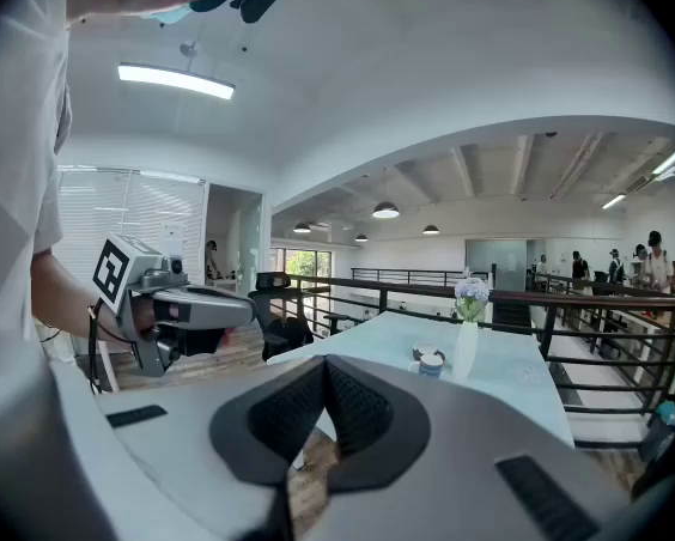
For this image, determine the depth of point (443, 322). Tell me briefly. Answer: Point (443, 322) sits about 1.17 meters away.
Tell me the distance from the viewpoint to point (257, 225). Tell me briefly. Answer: 2.92 meters, roughly.
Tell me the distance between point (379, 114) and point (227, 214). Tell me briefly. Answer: 4.19 meters
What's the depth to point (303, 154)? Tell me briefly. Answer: About 2.41 meters.
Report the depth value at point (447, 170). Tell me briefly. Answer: The camera is 3.99 meters from point (447, 170).
